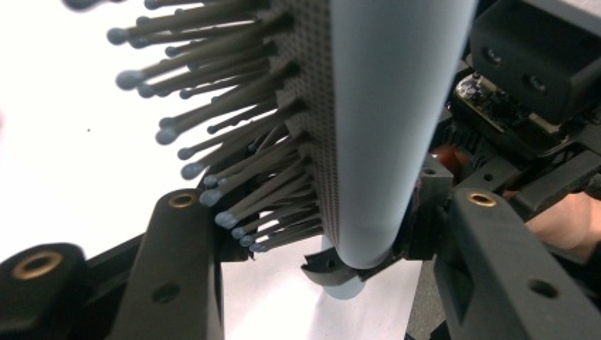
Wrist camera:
Is pixel x=533, y=163 further back in the scene than the hairbrush at x=333, y=128? Yes or no?
Yes.
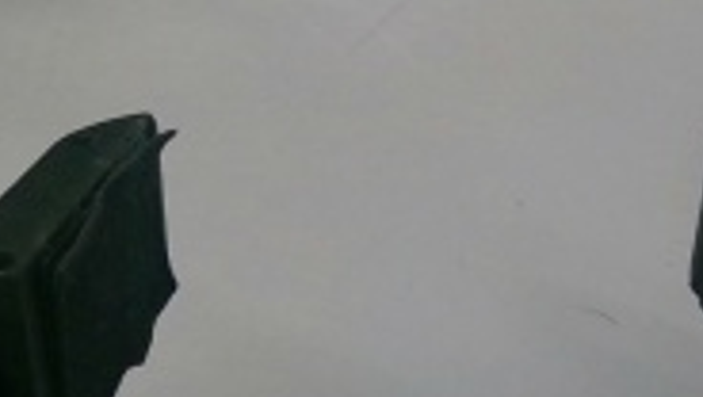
Is pixel x=170, y=356 further back in the scene than pixel x=613, y=82? Yes or no?
No.
